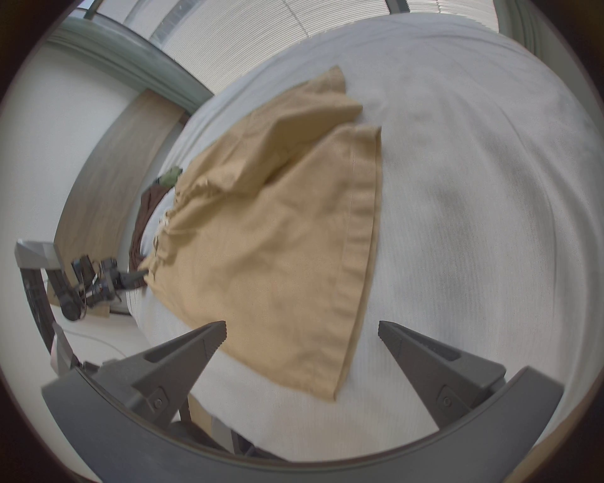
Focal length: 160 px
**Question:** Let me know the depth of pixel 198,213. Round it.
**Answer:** 10 in

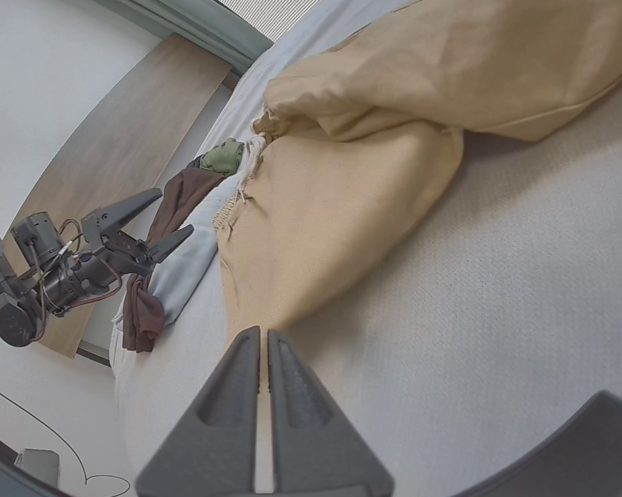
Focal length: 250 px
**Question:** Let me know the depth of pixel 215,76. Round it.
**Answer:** 38 in

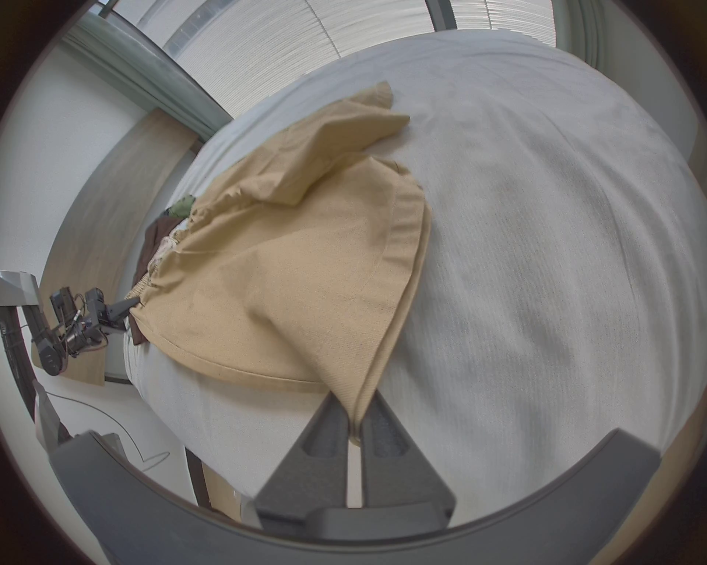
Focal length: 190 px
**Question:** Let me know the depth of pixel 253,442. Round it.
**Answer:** 5 in

